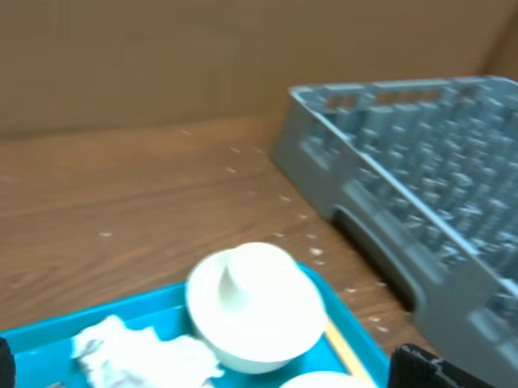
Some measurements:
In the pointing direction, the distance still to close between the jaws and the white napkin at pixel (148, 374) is 14cm.
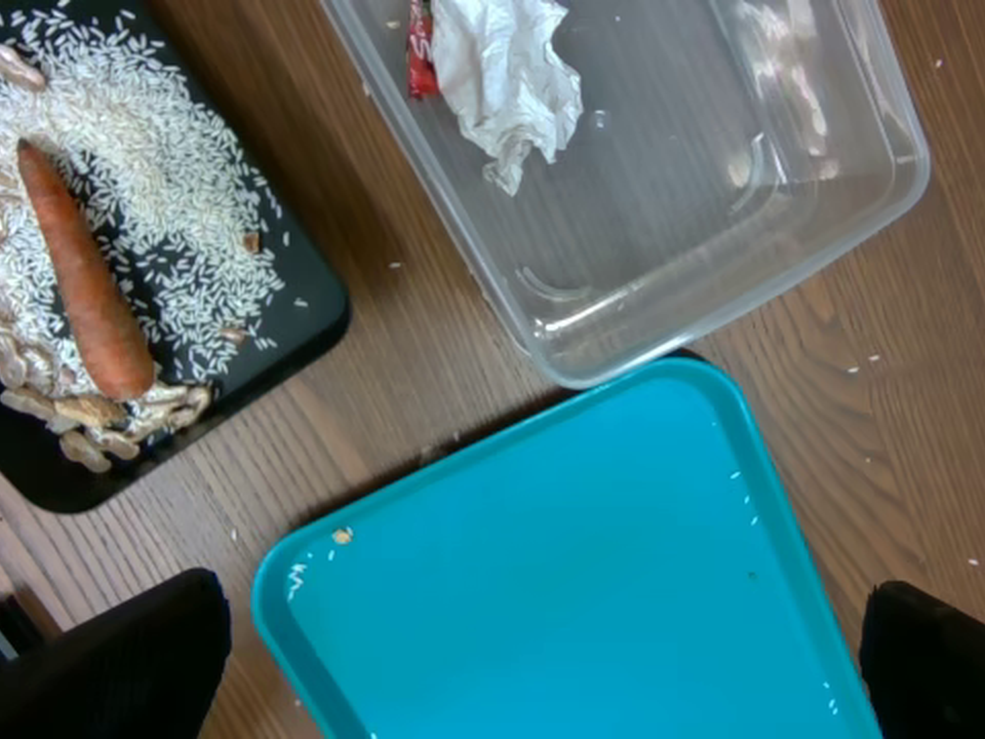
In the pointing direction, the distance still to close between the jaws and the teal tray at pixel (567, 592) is 23cm.
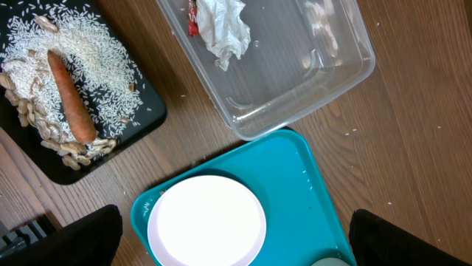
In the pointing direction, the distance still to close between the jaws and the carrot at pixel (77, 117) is 22cm.
